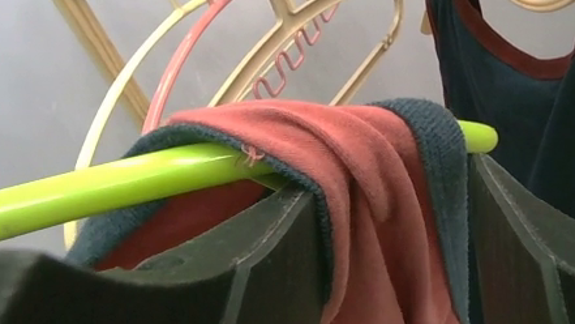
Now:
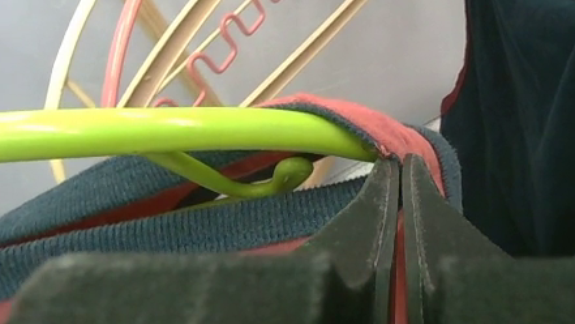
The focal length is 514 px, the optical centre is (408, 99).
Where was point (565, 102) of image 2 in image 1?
[545, 166]
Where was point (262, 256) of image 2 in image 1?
on the gripper
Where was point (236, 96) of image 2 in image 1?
hidden
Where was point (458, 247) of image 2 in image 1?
on the gripper
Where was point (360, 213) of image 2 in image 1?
on the gripper
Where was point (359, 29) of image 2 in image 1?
hidden
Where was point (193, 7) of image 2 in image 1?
[216, 102]
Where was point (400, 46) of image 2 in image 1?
hidden
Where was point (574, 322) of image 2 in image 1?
on the gripper
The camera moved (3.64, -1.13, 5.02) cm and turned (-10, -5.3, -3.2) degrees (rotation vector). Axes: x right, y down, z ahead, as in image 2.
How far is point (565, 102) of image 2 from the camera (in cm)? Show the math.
In image 1: (545, 166)
Lens distortion: small
Corrected for the turn = (545, 166) rotated by (10, 5.3, 3.2) degrees = (594, 86)
Shift in x = 594 - 565 = 29 px
Pixels from centre = 594 - 408 = 186 px
Depth = (focal length * move right - pixels from centre * move ahead) / shift = (514 * 3.64 - 186 * 5.02) / 29 = (1870.96 - 933.72) / 29 = 937.24 / 29 = 32.3 cm
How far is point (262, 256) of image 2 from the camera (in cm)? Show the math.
In image 1: it moves with the camera, so can't triangulate
Depth by eye ≈ 3.5 cm
